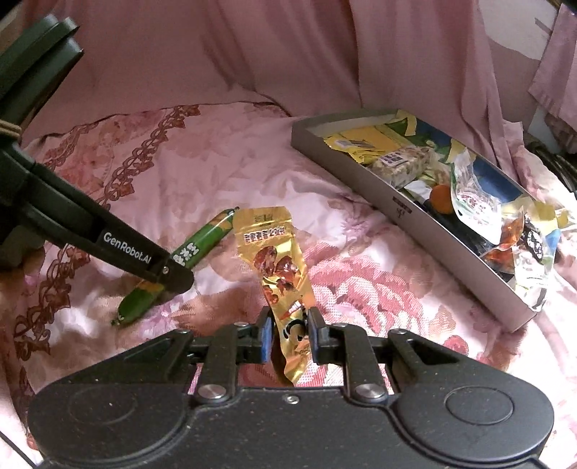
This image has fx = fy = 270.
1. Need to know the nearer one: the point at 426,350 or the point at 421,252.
The point at 426,350
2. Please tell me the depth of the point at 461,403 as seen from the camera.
Approximately 4.6 cm
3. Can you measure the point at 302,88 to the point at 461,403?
Approximately 54.1 cm
